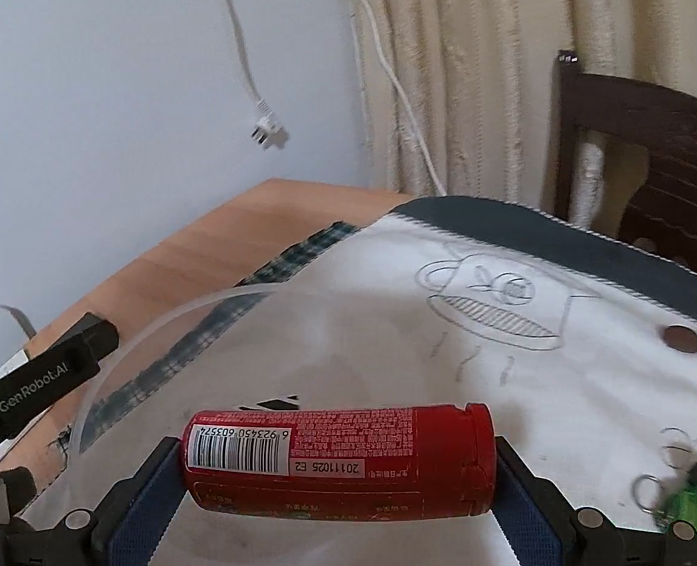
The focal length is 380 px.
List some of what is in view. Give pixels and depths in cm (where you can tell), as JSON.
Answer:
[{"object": "red tube", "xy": [334, 448], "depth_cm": 9.0}, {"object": "clear plastic bowl", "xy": [163, 320]}, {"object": "coin", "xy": [680, 340]}, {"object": "dark chair", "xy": [669, 150]}]

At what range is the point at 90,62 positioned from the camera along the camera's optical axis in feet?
1.134

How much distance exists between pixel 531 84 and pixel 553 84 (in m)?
0.035

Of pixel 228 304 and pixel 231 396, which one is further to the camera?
pixel 228 304

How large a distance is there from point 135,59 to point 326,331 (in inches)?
18.41

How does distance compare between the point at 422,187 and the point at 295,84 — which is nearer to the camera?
the point at 295,84

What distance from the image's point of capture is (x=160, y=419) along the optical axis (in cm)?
22.5

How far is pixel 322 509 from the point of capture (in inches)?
3.36

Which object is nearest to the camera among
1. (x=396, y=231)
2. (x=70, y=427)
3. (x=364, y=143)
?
(x=70, y=427)

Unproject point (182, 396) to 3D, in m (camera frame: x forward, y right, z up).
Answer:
(0.241, -0.119, -0.079)

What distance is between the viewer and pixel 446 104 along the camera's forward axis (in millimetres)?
617

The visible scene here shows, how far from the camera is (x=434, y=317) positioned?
0.930 feet

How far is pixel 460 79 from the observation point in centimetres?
55.9

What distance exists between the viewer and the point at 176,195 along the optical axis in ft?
1.703

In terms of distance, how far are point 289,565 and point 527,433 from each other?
151 millimetres

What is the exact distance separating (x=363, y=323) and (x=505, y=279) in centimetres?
13.5

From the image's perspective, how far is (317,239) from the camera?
40.2 cm

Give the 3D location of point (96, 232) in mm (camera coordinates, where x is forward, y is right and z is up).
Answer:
(432, -345, 82)
